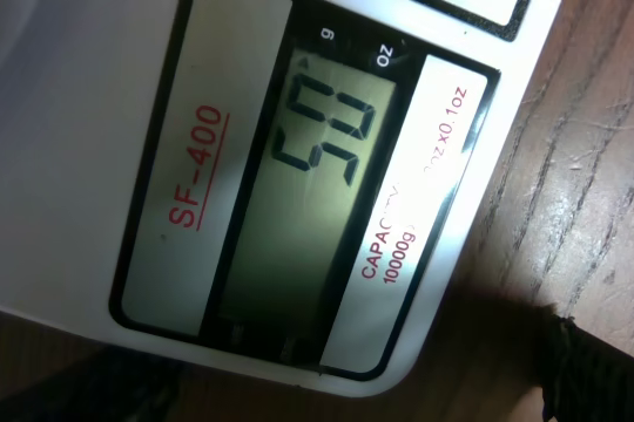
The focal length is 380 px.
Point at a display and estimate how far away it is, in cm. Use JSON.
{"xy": [334, 101], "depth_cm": 7.0}
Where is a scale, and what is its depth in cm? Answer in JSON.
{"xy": [245, 144], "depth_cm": 7.0}
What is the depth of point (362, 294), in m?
0.08
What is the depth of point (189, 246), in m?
0.07
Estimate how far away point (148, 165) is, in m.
0.07
